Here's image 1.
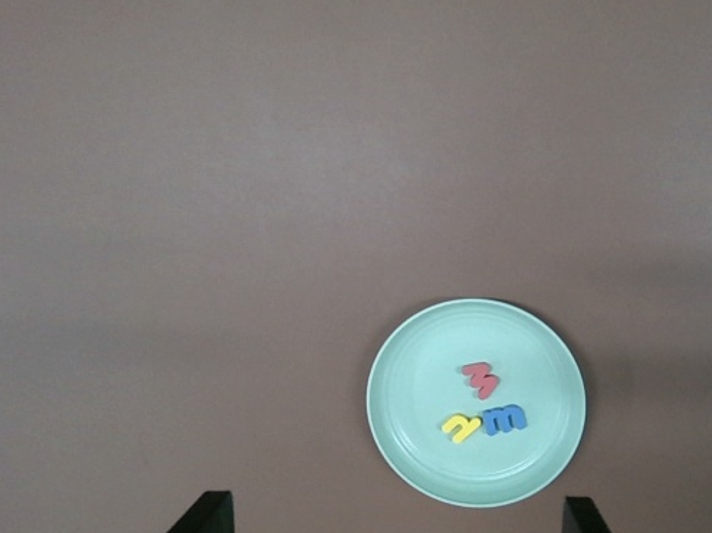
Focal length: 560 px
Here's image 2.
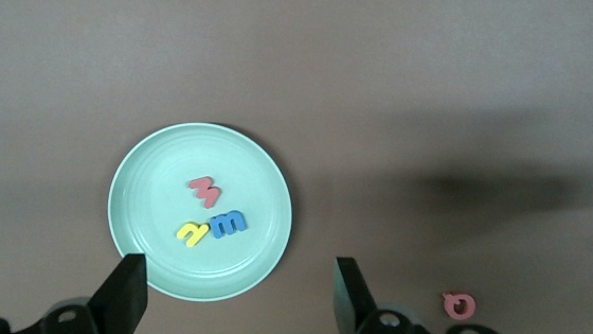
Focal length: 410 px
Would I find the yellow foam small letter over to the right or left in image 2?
Left
